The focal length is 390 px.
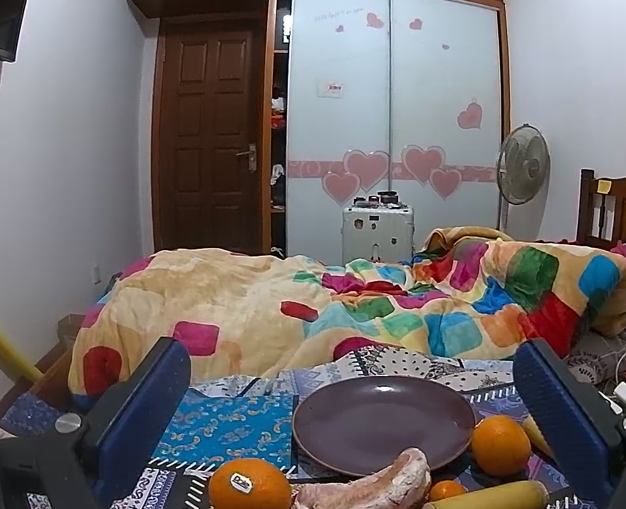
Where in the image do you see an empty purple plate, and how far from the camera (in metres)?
[383,421], 0.402 metres

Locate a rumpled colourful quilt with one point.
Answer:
(350, 302)

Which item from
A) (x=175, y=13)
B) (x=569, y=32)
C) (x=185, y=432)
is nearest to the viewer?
(x=185, y=432)

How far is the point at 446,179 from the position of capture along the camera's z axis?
2252 millimetres

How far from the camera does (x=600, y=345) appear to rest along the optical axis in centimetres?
70.0

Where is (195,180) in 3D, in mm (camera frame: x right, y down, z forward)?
(-866, -533, 2736)

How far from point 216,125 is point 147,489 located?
269.1 centimetres

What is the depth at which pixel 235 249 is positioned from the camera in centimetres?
282.8

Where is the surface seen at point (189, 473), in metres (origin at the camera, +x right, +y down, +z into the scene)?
(-0.124, 0.213, 0.323)

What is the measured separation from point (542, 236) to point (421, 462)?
2086 mm

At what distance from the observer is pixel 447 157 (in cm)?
223.0

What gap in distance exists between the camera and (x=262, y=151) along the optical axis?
7.038 feet

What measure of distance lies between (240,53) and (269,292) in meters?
2.29

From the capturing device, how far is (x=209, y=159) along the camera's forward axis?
2.71m

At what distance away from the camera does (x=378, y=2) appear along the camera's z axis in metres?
2.02

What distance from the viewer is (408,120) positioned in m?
2.18

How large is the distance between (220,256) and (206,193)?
1749 millimetres

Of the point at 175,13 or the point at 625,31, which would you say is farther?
the point at 175,13

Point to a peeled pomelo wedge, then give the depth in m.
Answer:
[364, 493], 0.253 m

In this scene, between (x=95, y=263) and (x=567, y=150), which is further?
(x=95, y=263)
